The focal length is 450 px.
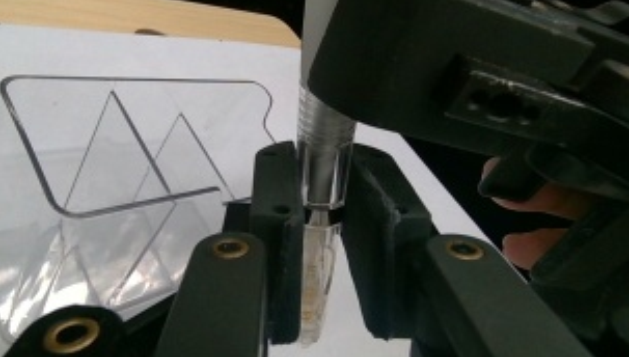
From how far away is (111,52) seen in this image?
13.58 inches

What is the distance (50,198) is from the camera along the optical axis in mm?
130

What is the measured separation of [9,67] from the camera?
0.278 m

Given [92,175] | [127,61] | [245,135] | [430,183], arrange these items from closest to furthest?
1. [92,175]
2. [245,135]
3. [127,61]
4. [430,183]

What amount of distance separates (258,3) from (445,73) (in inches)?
46.42

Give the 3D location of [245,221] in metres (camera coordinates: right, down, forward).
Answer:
(-0.014, 0.008, 0.089)

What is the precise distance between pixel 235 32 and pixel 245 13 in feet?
0.203

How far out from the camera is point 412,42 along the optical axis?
70 mm

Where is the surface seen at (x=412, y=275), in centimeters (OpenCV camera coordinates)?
(1.7, 1.7, 8.0)

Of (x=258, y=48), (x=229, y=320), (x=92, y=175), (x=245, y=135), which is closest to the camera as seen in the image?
(x=229, y=320)

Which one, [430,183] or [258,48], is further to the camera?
[430,183]

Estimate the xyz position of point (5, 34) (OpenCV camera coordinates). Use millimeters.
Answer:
(-211, -98, 293)

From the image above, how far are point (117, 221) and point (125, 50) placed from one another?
10.08 inches

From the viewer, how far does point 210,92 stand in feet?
0.729

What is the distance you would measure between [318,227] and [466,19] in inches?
2.05

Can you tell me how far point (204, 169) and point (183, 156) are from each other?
14 mm

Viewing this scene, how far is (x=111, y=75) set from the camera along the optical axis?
329mm

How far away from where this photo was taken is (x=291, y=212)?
0.268ft

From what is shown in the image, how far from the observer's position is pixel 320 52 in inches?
3.02

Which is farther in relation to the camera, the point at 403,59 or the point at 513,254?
the point at 513,254

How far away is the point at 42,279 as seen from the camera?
157mm

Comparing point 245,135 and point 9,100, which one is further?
point 245,135

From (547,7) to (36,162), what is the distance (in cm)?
15.6
